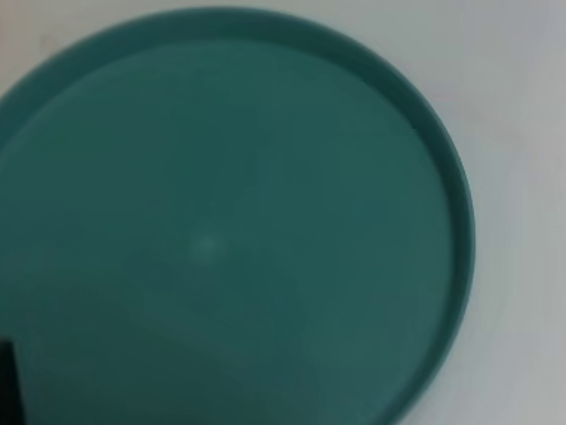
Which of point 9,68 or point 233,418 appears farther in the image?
point 9,68

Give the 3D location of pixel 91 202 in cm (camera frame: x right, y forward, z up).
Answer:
(-8.3, 39.9, 0.5)

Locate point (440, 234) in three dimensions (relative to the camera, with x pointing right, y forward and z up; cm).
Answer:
(6.7, 38.1, -1.0)

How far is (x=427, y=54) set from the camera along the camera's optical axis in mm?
433

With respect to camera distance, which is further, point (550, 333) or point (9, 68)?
point (9, 68)

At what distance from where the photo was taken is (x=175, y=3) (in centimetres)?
45.6

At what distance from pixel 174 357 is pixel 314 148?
112 millimetres

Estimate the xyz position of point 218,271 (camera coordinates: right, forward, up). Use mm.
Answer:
(-27, 380, -25)

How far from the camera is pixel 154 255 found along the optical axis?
15.19 inches

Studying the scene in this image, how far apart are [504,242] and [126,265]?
16.0 cm

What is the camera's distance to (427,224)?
1.260 ft

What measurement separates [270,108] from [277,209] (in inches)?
2.12

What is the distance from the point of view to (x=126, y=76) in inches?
16.95

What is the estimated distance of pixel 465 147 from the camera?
40.7cm

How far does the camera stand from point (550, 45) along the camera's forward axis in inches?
16.99

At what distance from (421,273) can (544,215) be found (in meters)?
0.063

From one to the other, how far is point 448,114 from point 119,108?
6.01 inches

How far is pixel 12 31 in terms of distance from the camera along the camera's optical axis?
45.1 centimetres

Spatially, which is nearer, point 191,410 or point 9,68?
point 191,410

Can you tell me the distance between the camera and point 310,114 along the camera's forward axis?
1.366 ft

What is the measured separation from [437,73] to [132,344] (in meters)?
0.189
